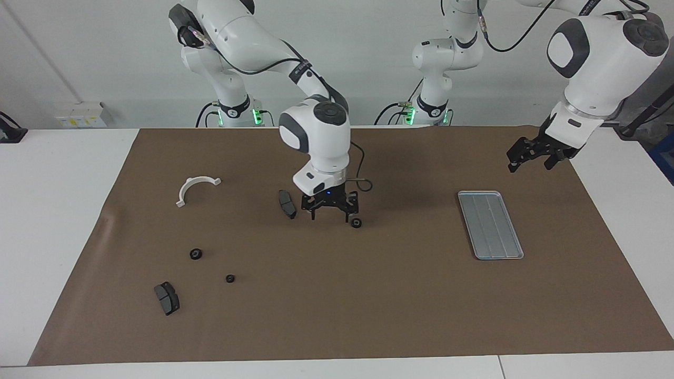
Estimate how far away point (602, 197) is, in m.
1.080
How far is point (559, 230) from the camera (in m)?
0.996
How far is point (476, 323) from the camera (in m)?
0.829
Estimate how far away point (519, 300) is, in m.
0.868
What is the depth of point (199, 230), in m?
0.969
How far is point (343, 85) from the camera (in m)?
1.855
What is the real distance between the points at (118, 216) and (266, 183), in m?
0.453
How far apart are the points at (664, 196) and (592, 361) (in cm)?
69.5
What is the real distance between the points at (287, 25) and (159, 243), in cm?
116.2
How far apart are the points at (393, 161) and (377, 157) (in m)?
0.058
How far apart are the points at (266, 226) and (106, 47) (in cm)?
138.0
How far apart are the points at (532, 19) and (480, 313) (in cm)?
148.5
